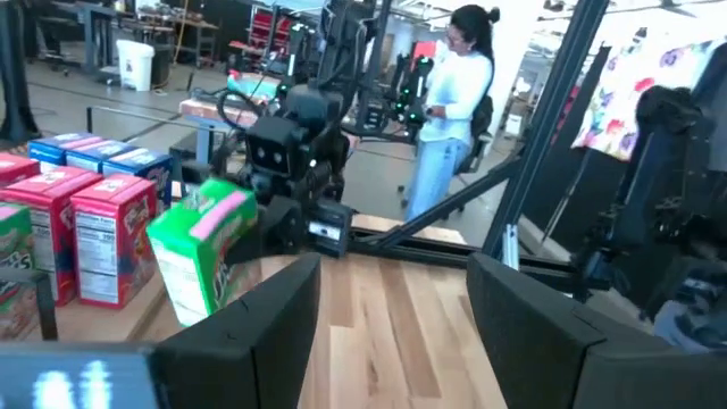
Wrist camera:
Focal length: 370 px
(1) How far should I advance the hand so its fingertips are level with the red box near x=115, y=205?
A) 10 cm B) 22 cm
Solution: B
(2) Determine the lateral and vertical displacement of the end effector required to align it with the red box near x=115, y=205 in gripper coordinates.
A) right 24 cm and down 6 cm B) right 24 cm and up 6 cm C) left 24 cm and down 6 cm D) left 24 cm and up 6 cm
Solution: C
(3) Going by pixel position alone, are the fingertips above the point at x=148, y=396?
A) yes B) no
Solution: A
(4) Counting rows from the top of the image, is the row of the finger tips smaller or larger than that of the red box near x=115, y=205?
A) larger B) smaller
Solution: A
